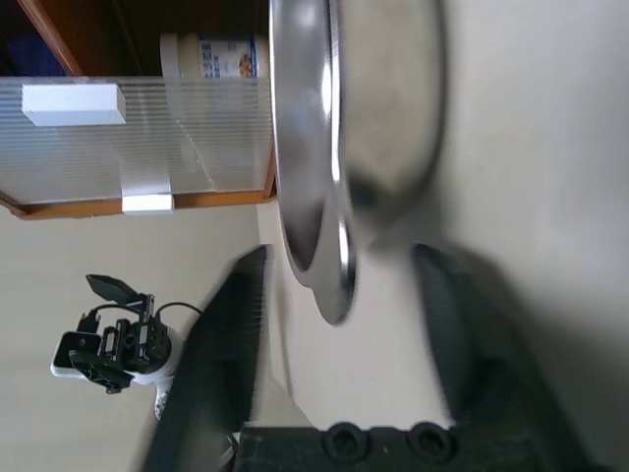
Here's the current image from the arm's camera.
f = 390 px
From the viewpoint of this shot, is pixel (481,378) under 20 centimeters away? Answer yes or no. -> yes
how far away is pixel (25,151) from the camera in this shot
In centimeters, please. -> 33.4 centimeters, roughly.
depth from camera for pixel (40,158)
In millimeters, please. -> Somewhere near 350 millimeters.
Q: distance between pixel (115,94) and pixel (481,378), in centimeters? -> I get 29.7 centimeters.
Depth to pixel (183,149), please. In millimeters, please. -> I'd estimate 388 millimeters.
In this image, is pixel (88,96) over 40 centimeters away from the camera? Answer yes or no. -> no
